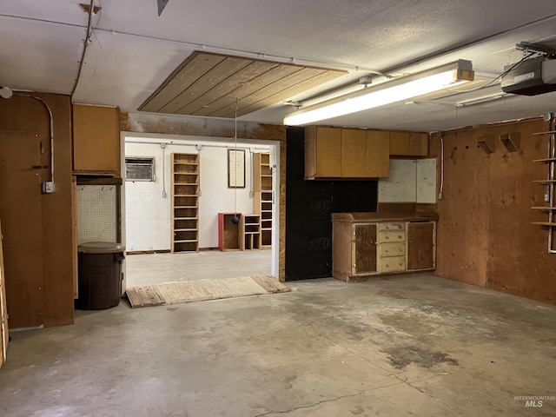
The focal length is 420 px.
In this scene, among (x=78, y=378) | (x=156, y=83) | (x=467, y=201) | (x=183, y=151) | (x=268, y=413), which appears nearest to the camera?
(x=268, y=413)

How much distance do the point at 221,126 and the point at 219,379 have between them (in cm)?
348

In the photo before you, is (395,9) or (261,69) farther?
(261,69)

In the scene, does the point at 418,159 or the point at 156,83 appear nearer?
the point at 156,83

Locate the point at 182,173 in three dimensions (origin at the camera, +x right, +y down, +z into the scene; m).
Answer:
(-2.03, -0.75, 8.99)

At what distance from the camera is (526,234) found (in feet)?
17.6

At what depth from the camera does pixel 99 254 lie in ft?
15.1

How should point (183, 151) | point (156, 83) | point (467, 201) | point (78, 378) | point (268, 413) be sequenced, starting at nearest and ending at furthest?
point (268, 413) < point (78, 378) < point (156, 83) < point (467, 201) < point (183, 151)

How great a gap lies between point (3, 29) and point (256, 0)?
59.9 inches

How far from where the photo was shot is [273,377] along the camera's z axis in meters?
3.06

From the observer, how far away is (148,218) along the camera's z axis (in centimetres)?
880

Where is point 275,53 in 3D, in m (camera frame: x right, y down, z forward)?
(-0.01, -1.04, 2.86)

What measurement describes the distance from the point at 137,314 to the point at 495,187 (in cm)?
486

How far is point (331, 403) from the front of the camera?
269cm

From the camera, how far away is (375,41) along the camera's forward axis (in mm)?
2631

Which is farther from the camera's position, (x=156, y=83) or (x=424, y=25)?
(x=156, y=83)

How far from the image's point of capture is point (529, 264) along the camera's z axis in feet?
17.5

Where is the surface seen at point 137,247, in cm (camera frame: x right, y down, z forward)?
(-289, 80, 875)

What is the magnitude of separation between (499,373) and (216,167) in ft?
24.2

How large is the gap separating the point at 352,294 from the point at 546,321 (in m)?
2.12

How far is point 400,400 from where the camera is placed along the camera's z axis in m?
2.73

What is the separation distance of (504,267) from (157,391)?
4.77 m

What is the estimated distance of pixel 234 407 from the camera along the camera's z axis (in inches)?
104
